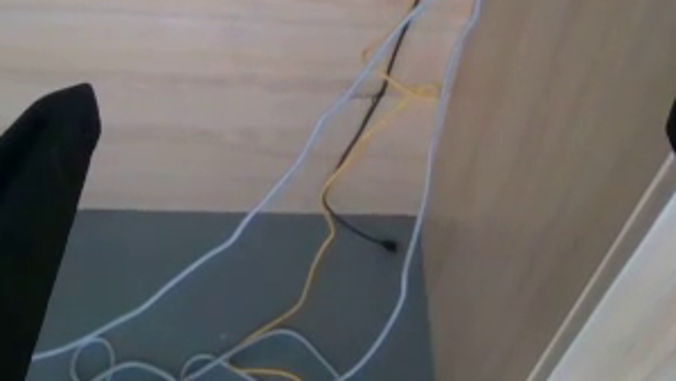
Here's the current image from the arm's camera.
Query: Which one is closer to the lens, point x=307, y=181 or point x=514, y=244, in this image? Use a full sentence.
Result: Between point x=307, y=181 and point x=514, y=244, the one closer to the camera is point x=514, y=244.
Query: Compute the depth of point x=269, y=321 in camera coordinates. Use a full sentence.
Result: The distance from the camera to point x=269, y=321 is 1179 mm.
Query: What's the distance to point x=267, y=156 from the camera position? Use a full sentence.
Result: The camera is separated from point x=267, y=156 by 1174 mm.
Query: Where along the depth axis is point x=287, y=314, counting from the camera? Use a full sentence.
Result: Point x=287, y=314 sits 1184 mm from the camera.
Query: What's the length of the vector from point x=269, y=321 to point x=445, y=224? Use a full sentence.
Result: The segment joining point x=269, y=321 and point x=445, y=224 has a length of 309 mm.
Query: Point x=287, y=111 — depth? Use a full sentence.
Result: The distance from the camera to point x=287, y=111 is 1094 mm.
